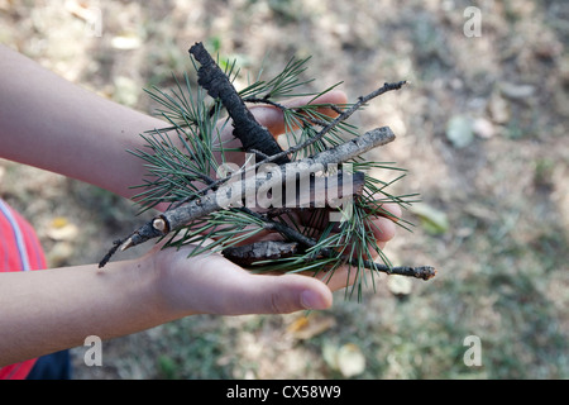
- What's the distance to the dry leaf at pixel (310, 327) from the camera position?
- Looks like 0.671 m.
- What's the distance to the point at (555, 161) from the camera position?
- Looks like 0.779 m.
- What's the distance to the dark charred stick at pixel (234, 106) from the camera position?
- Looks like 0.469 m.
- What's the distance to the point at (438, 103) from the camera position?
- Looks like 0.810 m.
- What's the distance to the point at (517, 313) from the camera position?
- Looks like 0.695 m.
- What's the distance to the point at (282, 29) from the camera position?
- Looks like 0.837 m.
